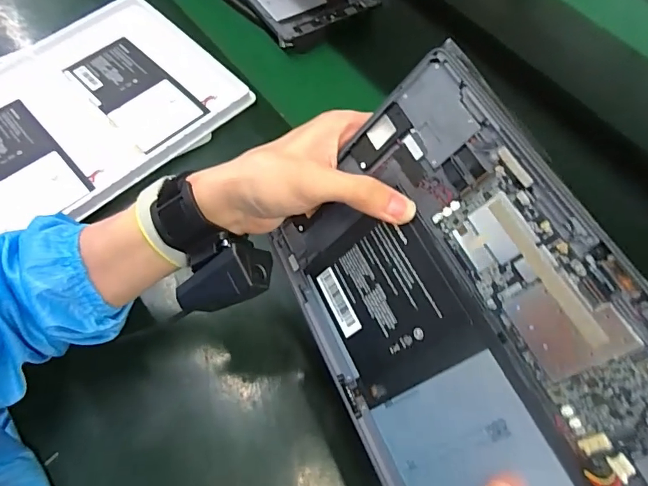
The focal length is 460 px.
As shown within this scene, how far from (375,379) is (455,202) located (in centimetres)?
11.1

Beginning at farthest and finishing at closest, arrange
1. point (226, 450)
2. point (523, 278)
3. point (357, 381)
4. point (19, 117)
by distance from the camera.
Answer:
point (19, 117) → point (226, 450) → point (357, 381) → point (523, 278)

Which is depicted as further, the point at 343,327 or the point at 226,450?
the point at 226,450

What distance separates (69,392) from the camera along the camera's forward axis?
39.0cm

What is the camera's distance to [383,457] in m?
0.264

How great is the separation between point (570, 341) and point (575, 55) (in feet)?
2.717

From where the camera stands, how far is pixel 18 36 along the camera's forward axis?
0.633m

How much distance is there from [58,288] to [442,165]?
0.888ft

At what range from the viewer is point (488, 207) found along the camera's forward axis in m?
0.227

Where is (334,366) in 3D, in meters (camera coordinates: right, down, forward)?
(0.006, 0.077, 0.288)

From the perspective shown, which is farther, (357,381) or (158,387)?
(158,387)

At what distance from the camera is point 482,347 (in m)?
0.228

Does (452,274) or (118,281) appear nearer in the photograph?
(452,274)

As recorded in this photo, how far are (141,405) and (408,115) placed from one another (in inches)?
13.64

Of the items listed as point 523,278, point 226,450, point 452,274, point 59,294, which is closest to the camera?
point 523,278

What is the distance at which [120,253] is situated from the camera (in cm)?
31.6

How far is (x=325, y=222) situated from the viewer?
0.977ft

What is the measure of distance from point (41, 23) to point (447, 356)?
74.2 centimetres

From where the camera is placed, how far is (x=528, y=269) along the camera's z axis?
0.704ft

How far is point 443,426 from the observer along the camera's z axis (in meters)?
0.242

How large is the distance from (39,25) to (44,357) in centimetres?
54.3

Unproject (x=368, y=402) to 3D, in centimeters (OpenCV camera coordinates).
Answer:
(2.6, 9.5, 27.4)

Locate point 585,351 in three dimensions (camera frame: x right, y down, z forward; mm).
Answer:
(109, 46, 200)
